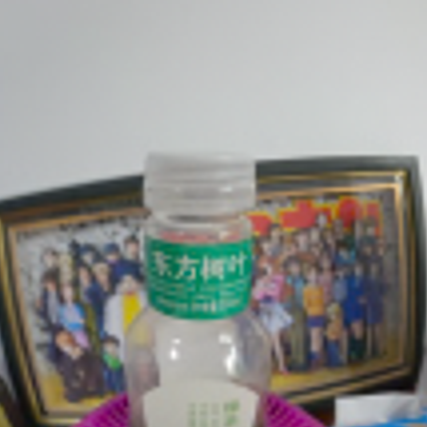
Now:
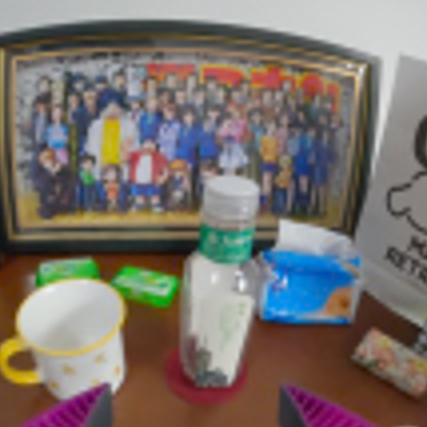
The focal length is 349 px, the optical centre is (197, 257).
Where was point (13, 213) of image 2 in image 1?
[38, 395]
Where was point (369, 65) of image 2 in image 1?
[406, 170]
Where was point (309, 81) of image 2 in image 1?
[345, 208]
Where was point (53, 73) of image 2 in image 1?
[58, 245]
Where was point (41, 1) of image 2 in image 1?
[34, 157]
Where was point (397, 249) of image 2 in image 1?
out of view
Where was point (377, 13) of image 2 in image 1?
[399, 100]
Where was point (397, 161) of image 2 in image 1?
out of view
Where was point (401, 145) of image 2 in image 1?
out of view
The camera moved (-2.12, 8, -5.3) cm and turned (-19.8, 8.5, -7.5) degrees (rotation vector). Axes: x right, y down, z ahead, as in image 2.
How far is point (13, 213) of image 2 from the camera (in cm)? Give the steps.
Same point in image 1: (38, 395)
Lens distortion: too large to triangulate
Estimated depth ≈ 47.9 cm
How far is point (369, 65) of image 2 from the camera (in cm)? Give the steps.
Same point in image 1: (406, 170)
Lens distortion: too large to triangulate
Estimated depth ≈ 43.7 cm
